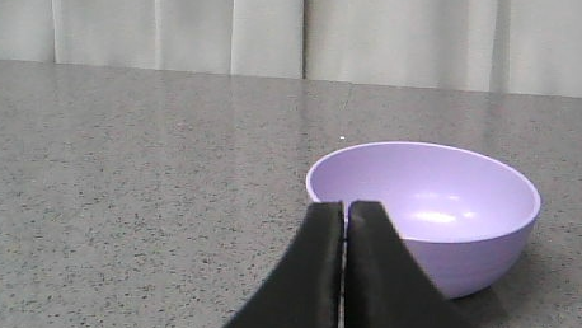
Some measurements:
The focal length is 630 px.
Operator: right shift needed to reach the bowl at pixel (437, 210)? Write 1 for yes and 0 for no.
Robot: 1
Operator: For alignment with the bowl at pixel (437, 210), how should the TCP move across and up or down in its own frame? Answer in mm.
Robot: Shift 61 mm to the right and 151 mm down.
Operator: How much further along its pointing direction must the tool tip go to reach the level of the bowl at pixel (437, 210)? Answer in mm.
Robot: Around 257 mm to go.
